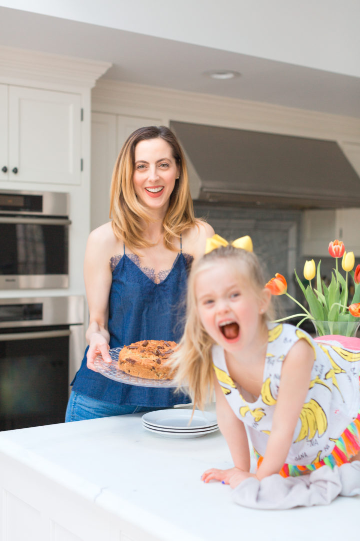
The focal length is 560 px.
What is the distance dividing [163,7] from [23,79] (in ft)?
2.51

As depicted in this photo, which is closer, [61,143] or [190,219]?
[190,219]

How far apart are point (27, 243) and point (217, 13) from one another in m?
1.45

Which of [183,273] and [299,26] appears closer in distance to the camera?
[183,273]

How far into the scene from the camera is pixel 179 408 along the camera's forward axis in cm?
131

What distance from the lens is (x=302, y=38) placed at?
2945 mm

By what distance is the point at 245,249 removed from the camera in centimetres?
73

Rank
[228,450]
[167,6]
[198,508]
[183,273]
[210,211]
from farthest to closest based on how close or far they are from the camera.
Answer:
[210,211], [167,6], [183,273], [228,450], [198,508]

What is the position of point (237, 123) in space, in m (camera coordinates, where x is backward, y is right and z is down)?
(-3.64, 0.37, -0.96)

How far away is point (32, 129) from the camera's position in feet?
9.04

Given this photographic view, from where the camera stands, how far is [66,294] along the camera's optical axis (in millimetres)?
2854

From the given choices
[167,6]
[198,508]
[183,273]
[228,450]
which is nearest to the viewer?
[198,508]

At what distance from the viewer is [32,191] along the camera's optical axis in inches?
109

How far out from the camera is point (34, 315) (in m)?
2.77

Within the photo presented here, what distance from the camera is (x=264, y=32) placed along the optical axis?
2814 millimetres

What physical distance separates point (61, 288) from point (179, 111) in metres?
1.36

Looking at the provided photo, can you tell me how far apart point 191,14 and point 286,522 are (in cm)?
245

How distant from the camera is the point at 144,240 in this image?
1.35 metres

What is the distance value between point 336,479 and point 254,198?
9.37 feet

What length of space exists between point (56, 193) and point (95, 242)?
1560 mm

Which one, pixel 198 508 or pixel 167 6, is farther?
pixel 167 6

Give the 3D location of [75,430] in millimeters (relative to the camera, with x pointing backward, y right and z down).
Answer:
(-1111, -209, 318)

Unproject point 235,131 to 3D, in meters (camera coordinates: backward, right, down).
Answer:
(-3.62, 0.36, -0.90)
